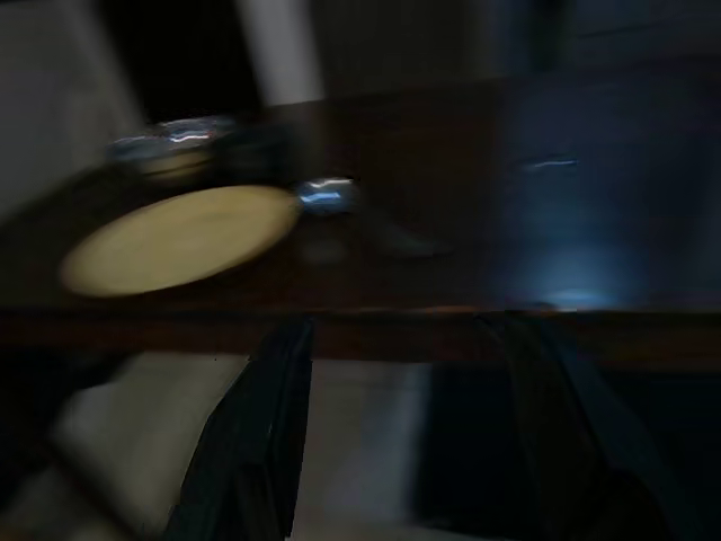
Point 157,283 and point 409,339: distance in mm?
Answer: 220 millimetres.
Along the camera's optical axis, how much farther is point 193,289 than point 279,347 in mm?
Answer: 316 millimetres.
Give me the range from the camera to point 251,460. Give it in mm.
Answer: 65 millimetres.
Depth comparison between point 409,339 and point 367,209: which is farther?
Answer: Point 367,209.
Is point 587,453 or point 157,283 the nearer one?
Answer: Point 587,453.
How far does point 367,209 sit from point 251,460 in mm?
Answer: 432 millimetres.
